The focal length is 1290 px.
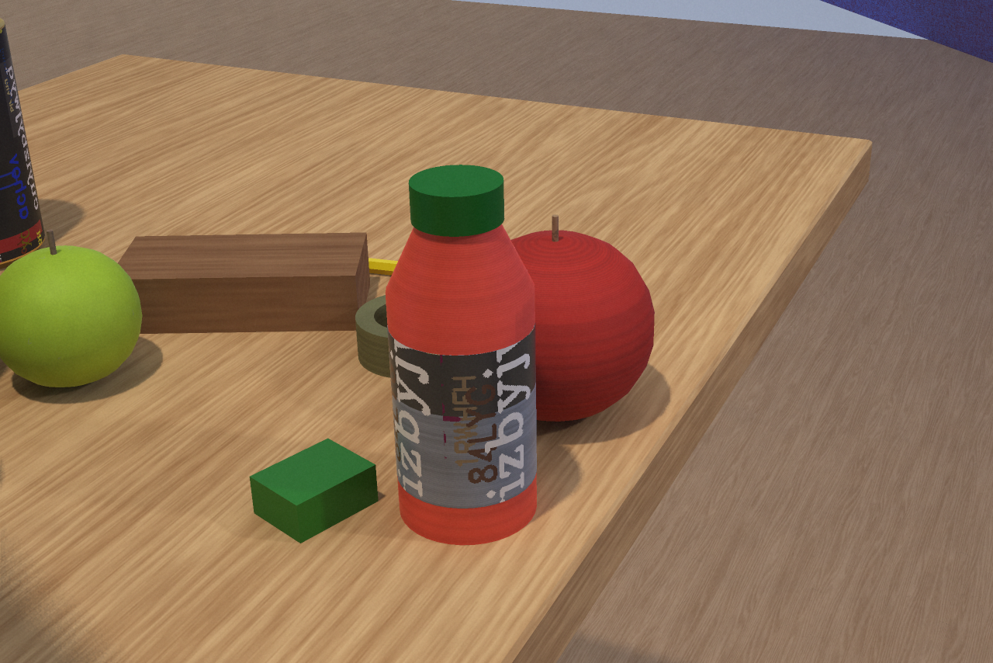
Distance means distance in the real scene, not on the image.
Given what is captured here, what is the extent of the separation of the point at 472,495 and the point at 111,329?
185 mm

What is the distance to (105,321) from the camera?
52.3cm

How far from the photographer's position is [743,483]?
6.730 ft

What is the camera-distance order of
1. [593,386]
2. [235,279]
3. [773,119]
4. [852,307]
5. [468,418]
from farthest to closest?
[773,119]
[852,307]
[235,279]
[593,386]
[468,418]

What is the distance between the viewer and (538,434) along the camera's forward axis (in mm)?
504

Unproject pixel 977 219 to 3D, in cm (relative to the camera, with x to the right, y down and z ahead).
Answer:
(112.8, -26.3, 303.5)

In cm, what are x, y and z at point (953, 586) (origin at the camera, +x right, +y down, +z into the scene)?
(63.7, 35.6, 180.6)

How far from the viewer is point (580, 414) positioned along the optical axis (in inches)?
19.38

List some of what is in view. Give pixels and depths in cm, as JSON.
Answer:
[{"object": "bottle", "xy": [462, 363], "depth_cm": 40.9}]

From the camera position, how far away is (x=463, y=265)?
0.402 metres

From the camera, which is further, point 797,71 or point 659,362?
point 797,71

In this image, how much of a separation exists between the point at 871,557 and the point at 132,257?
4.919ft

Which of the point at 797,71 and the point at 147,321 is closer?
the point at 147,321

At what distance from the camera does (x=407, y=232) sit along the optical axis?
69.6 cm

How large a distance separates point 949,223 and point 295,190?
100.45 inches

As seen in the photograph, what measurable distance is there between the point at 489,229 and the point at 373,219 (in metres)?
0.320

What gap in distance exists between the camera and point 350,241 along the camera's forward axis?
61.3 cm

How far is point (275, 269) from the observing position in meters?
0.586
